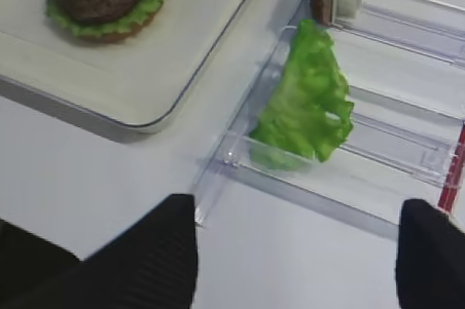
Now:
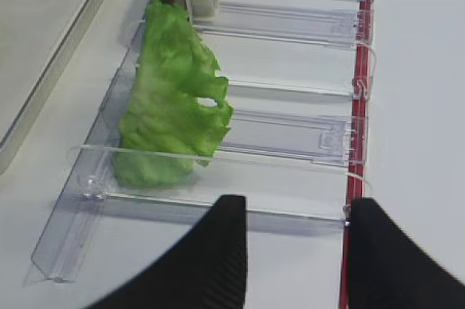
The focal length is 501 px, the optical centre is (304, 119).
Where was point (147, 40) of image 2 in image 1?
[295, 54]
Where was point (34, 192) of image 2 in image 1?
[189, 148]
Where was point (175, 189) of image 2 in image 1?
[293, 172]
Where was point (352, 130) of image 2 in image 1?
[455, 155]
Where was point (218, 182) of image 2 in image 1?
[328, 172]
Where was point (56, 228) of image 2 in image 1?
[200, 182]
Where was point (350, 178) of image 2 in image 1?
[442, 197]
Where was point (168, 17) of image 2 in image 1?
[316, 42]
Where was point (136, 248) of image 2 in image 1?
[256, 214]
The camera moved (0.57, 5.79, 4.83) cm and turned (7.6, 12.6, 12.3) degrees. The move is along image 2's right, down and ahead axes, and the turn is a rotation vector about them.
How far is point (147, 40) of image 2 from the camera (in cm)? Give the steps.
In image 1: (295, 54)
Lens distortion: small
Without the rotation = (295, 54) rotated by (-7.6, -12.6, -12.3) degrees = (177, 135)
Parallax in y = 135 - 40 = 95 px
Pixels from centre = 135 - 119 = 16 px
Depth = (focal length · move down - pixels from centre · move ahead) / parallax = (501 · 5.79 - 16 · 4.83) / 95 = (2900.79 - 77.28) / 95 = 2823.51 / 95 = 29.7 cm
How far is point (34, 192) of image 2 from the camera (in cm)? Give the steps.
In image 1: (189, 148)
Lens distortion: small
Without the rotation = (189, 148) rotated by (-7.6, -12.6, -12.3) degrees = (79, 259)
Parallax in y = 259 - 192 = 67 px
Pixels from centre = 259 - 119 = 140 px
Depth = (focal length · move down - pixels from centre · move ahead) / parallax = (501 · 5.79 - 140 · 4.83) / 67 = (2900.79 - 676.2) / 67 = 2224.59 / 67 = 33.2 cm
